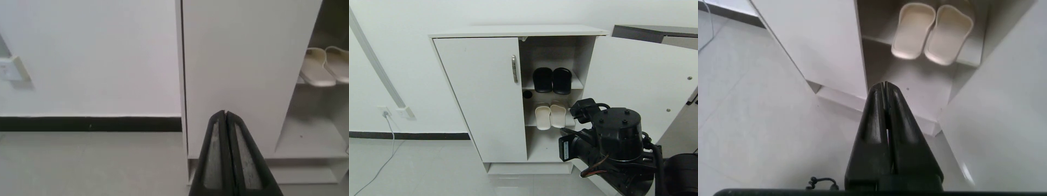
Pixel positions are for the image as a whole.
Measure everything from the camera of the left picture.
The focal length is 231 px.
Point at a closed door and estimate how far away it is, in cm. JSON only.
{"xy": [250, 63], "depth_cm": 45.8}
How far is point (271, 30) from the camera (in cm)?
42.0
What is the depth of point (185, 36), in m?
0.41
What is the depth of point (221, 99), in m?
0.51
